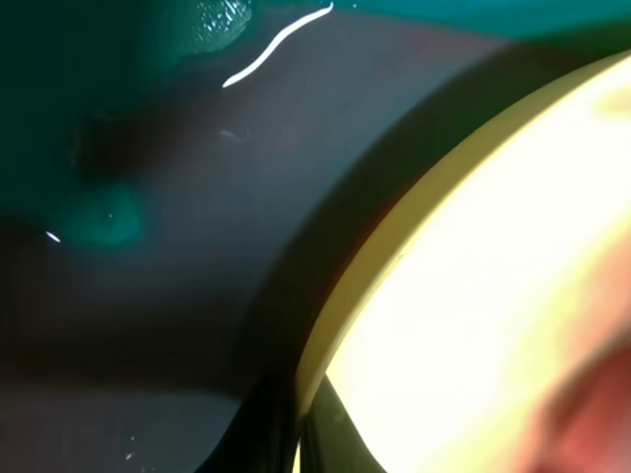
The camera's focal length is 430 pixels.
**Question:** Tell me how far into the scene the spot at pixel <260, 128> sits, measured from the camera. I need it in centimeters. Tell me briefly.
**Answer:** The range from the camera to the spot at pixel <260, 128> is 7.2 centimeters.

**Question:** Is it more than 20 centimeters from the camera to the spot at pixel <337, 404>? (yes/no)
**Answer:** No

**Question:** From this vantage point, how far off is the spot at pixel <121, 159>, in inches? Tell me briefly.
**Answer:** The spot at pixel <121, 159> is at a depth of 2.6 inches.

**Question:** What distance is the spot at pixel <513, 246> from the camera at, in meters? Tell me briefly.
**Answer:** The z-distance from the camera to the spot at pixel <513, 246> is 0.105 meters.

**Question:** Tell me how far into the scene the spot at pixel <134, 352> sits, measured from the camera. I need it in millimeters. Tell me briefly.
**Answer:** The estimated depth of the spot at pixel <134, 352> from the camera is 81 millimeters.

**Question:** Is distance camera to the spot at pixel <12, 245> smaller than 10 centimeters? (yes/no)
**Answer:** Yes

